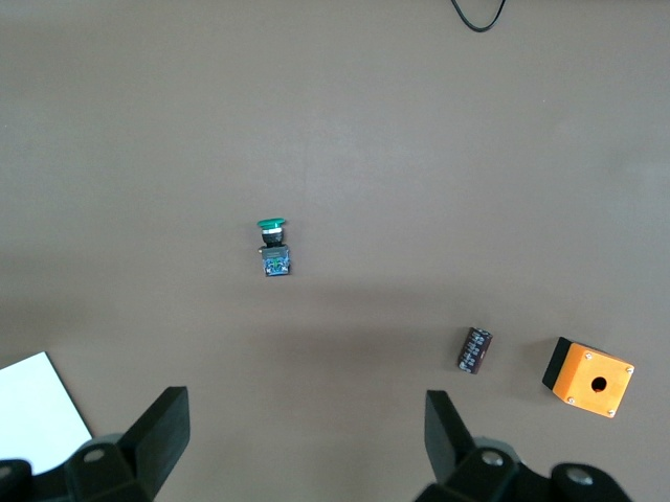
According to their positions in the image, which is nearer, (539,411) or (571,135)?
(571,135)

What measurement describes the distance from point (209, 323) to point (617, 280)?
0.603 m

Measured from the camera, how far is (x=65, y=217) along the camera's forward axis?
589 millimetres

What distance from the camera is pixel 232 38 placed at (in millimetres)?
560

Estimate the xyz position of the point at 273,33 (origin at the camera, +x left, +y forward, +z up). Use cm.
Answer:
(8.9, 55.9, 30.4)

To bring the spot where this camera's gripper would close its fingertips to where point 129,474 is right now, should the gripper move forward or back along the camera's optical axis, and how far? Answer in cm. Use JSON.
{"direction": "back", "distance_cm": 6.1}

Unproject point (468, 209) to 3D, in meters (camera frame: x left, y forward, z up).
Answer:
(-0.187, 0.580, 0.062)

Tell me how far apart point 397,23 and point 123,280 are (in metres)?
0.539

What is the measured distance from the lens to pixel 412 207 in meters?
0.581

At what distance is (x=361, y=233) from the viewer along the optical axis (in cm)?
58.6

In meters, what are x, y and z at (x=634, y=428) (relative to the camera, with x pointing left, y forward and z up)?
(-0.451, 0.610, -0.267)

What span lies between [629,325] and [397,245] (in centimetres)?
36.6

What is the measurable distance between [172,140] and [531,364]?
62.0 centimetres

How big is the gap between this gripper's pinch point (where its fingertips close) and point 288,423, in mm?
499

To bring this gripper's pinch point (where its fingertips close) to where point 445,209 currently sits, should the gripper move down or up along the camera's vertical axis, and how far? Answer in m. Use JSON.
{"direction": "up", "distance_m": 0.121}

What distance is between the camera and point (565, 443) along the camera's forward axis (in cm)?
61.4

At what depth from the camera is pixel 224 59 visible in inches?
22.16

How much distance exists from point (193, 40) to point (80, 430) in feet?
1.960

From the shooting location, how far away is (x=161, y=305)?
0.600m

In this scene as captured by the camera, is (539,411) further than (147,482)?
Yes

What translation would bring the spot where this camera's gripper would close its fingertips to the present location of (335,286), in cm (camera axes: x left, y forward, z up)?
(-0.8, 43.1, 1.1)

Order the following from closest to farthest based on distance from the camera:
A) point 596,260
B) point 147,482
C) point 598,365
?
point 147,482
point 598,365
point 596,260

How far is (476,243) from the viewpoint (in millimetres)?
585

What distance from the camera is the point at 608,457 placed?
2.017 feet

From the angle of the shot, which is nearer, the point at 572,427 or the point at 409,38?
the point at 409,38

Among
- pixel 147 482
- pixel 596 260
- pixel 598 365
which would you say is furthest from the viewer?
pixel 596 260

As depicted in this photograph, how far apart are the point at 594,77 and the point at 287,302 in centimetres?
53.7
